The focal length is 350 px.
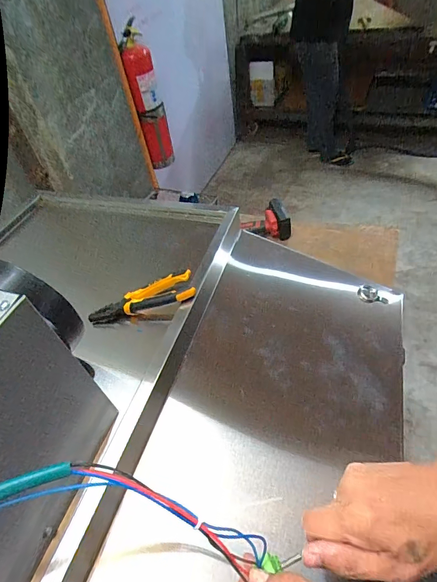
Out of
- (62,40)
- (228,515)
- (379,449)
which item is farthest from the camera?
(62,40)

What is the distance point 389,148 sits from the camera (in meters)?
2.367

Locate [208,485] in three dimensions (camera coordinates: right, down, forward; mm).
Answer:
(-11, 234, 421)

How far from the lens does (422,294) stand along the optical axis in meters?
1.638

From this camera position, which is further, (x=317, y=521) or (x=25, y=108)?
(x=25, y=108)

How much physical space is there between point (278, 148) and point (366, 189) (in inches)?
28.19

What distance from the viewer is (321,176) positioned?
7.469 feet

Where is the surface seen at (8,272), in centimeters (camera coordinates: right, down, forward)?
(-21.6, -1.9, 36.1)

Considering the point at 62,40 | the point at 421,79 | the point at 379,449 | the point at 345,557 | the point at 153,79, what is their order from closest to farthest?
the point at 345,557, the point at 379,449, the point at 62,40, the point at 153,79, the point at 421,79

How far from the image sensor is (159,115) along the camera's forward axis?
1.586 m

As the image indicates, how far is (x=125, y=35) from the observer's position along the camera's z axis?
139.6cm

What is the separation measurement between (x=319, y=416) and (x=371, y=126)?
2.431m

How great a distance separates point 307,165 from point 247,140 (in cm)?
46.3

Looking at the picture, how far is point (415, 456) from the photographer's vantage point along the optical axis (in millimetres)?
1240

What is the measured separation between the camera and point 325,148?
8.045ft

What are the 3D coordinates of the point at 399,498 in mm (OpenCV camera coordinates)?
(133, 153, 259)

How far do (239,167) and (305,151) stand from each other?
0.488 meters

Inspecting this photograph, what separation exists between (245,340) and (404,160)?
2.337 m

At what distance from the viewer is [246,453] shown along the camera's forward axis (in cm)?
44.8

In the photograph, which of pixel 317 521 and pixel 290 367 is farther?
pixel 290 367

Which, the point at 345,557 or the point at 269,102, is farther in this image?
the point at 269,102

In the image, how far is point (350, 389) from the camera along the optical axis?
1.726 ft

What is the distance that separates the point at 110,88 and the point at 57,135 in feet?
0.929
